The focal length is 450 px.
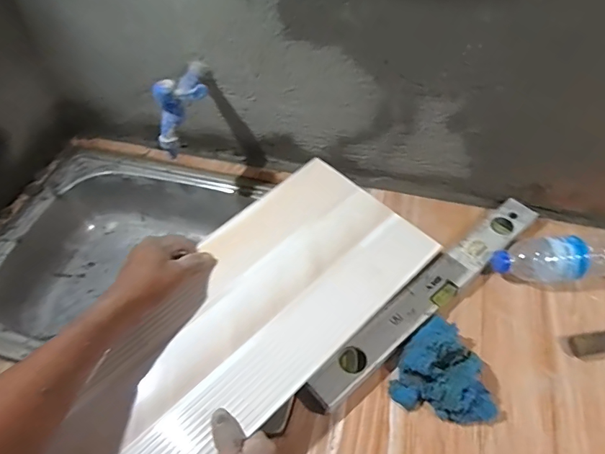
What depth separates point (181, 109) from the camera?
24.96 inches

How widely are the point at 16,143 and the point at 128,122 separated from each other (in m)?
0.19

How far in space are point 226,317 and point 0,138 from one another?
52.1 cm

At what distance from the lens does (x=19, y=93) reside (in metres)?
0.75

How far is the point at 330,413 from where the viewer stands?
0.53m

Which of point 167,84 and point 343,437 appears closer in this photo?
point 343,437

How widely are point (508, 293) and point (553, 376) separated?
4.79 inches

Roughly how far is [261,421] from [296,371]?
0.06 metres

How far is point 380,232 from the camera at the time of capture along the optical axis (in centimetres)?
60.6

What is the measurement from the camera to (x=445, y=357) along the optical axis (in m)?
0.55

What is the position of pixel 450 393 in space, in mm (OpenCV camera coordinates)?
(171, 192, 516)

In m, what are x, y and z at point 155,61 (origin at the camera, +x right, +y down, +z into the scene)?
(-0.277, -0.312, 0.845)

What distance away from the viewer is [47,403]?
392mm

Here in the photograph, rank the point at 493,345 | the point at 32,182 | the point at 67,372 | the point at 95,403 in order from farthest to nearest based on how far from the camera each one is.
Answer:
the point at 32,182, the point at 493,345, the point at 95,403, the point at 67,372

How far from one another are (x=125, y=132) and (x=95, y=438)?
598 millimetres

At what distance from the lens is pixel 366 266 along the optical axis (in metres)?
0.58

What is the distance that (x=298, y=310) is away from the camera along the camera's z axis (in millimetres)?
544

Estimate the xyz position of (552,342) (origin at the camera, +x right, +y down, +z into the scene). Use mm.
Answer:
(328, 152, 588)

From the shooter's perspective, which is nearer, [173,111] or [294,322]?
[294,322]

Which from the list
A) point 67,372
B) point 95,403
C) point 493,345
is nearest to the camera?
point 67,372

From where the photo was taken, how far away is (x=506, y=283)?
648 millimetres

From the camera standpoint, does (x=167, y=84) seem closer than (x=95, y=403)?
No

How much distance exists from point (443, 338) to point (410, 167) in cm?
31.6
